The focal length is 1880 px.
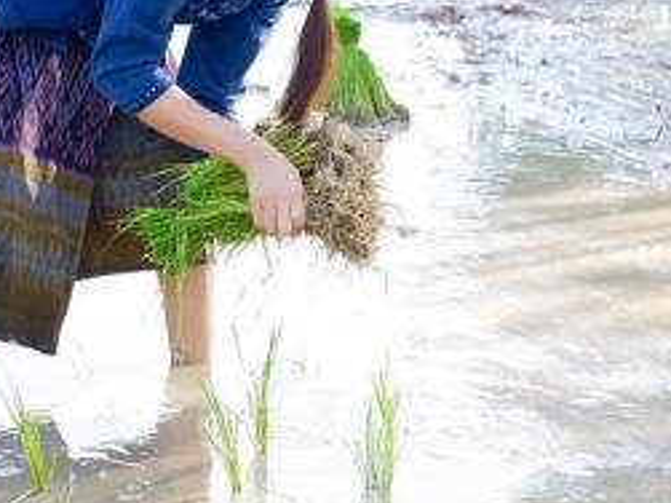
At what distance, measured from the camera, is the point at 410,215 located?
4.44 metres

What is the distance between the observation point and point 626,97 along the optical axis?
5934mm

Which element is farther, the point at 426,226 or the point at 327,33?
the point at 426,226

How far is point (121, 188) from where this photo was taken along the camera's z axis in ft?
9.54

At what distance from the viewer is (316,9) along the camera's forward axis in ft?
9.05

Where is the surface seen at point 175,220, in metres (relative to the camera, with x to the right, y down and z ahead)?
(-0.24, -0.05, 2.80)

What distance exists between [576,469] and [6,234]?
0.92 m

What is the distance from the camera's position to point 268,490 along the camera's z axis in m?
2.71

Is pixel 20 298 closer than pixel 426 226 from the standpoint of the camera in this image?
Yes

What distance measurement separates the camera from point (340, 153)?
8.72ft

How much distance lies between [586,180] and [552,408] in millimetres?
1784

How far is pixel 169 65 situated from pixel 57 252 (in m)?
0.50

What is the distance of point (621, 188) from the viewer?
15.4 ft

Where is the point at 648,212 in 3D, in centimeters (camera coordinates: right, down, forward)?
(73, -9, 445)

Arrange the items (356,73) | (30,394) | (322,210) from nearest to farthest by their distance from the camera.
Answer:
1. (322,210)
2. (30,394)
3. (356,73)

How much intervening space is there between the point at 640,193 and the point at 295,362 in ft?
5.24

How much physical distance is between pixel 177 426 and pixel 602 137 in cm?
262

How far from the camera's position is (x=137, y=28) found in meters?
2.44

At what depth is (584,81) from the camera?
626cm

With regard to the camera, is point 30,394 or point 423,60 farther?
point 423,60

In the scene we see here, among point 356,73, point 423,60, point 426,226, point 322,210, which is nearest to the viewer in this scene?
point 322,210

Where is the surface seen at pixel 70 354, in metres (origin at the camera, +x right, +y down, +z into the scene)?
(-0.47, 0.18, 3.33)

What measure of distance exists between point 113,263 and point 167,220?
0.68 feet
